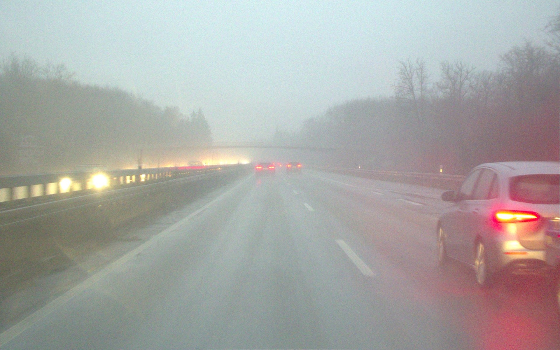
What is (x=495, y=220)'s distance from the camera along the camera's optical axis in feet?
33.5

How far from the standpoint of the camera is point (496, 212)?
33.6 ft

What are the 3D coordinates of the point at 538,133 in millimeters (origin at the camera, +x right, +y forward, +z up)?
(2669, 10240, 385)

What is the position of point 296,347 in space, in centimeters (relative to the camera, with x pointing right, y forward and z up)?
(15, 806, -141)

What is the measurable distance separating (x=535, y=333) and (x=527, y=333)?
127 mm

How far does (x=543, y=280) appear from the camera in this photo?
9.99m

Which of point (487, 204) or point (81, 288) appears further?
point (81, 288)

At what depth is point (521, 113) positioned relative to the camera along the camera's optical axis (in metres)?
10.1

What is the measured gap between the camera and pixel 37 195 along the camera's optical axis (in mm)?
18458

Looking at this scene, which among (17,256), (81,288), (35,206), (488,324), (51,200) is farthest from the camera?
(51,200)

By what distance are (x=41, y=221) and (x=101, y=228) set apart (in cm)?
128

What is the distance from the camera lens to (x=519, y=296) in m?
10.1

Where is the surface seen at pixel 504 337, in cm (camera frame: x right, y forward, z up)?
(198, 876, -145)

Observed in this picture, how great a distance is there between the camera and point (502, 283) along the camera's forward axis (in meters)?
11.1

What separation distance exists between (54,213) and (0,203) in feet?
5.66

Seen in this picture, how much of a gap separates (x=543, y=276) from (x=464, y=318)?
3.10 ft

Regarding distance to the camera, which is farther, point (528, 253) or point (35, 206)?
point (35, 206)

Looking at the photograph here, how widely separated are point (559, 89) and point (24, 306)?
236 inches

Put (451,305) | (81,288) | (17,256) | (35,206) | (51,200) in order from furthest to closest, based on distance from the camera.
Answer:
(51,200) → (35,206) → (17,256) → (81,288) → (451,305)

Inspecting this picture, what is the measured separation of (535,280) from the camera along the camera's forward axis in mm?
10000

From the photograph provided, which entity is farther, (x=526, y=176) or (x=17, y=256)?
(x=17, y=256)

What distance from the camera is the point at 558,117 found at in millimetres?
10134

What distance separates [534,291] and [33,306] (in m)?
5.27
